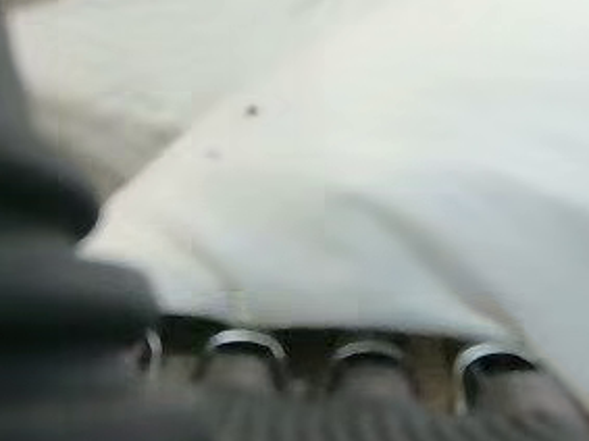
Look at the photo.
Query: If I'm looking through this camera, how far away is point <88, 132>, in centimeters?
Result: Its depth is about 52.0 cm.
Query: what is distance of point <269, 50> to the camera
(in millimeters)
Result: Close to 472 mm.
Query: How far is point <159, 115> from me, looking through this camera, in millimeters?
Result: I'd estimate 470 mm.
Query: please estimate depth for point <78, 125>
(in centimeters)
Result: It's roughly 52.3 cm from the lens.
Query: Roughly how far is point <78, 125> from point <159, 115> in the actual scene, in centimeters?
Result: 9.8 cm or so.
